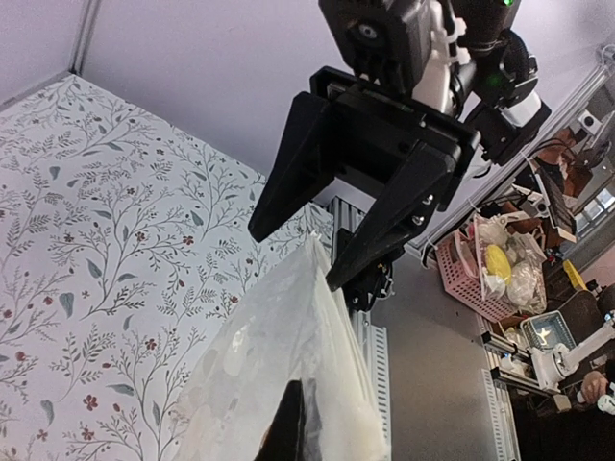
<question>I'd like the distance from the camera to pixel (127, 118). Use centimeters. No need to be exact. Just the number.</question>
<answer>58</answer>
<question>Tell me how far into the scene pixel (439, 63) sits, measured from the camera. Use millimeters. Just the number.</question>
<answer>176</answer>
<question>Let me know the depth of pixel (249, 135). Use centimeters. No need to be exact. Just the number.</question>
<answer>71</answer>
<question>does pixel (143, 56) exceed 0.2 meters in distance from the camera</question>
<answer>yes</answer>
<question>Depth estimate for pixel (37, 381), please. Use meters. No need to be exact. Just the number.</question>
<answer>0.24</answer>
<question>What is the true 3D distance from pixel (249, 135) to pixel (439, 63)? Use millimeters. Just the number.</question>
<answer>580</answer>
